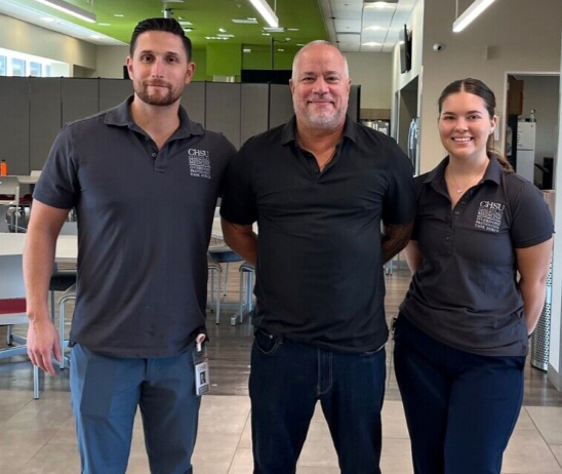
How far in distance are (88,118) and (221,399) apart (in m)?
2.55

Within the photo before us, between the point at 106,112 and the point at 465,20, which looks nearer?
the point at 106,112

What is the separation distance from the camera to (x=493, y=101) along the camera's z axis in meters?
2.31

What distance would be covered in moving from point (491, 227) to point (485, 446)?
24.4 inches

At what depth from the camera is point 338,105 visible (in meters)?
2.25

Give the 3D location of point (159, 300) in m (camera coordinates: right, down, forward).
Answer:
(-0.35, 0.18, 2.24)

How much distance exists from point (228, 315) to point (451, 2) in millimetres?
7099

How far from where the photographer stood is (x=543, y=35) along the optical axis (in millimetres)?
11356

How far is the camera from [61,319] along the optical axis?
4.74 m

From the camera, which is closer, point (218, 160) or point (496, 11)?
point (218, 160)

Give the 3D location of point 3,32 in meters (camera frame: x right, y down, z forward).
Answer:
(-6.25, -4.61, 17.81)

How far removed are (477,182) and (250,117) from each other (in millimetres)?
11958

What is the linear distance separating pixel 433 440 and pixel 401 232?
0.64 m

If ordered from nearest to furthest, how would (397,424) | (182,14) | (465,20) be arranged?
(397,424) → (465,20) → (182,14)

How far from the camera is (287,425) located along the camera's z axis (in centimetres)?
237

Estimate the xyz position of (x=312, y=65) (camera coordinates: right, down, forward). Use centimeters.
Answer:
(9, -49, 224)

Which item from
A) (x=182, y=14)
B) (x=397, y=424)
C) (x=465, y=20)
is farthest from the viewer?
(x=182, y=14)

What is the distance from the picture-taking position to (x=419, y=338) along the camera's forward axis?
233cm

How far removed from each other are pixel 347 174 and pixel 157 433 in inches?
37.1

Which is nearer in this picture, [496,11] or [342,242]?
[342,242]

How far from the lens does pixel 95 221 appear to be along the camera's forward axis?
223cm

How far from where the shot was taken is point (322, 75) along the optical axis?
2.24 m

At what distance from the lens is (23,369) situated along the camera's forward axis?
505 cm
